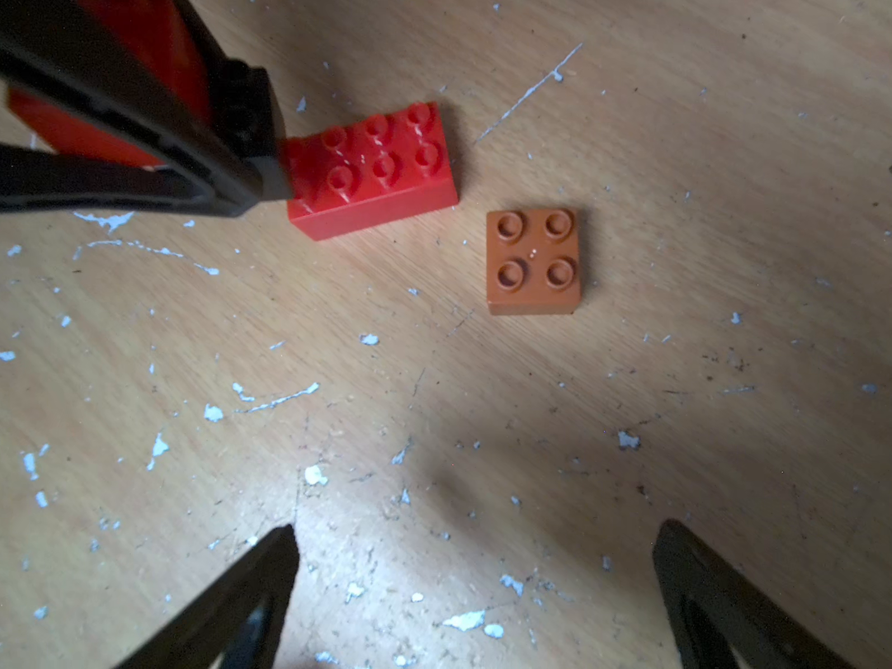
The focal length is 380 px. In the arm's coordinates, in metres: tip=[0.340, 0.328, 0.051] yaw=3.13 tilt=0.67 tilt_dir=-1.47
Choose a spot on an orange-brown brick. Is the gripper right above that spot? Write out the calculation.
Orange-brown brick: pixel (532, 239)
Going straight down, the gripper lands at: (478, 504)
Offset right in the image: about 0.020 m
Offset up in the image: about 0.085 m
Image right, in the arm's axes = (cos(yaw), sin(yaw)) = (cos(3.13), sin(3.13)) = (-1.000, 0.012)
Image up, in the arm's axes = (-sin(yaw), cos(yaw)) = (-0.012, -1.000)
Move = offset right * image right + offset up * image up = 0.020 * (-1.000, 0.012) + 0.085 * (-0.012, -1.000) = (-0.021, -0.085) m
Target = tip + move = (0.340, 0.328) + (-0.021, -0.085) = (0.319, 0.243) m
Distance to move = sqrt((-0.021)^2 + (-0.085)^2) = 0.088 m
Lined up (within 0.02 m)? 0.088 >= 0.02, so no
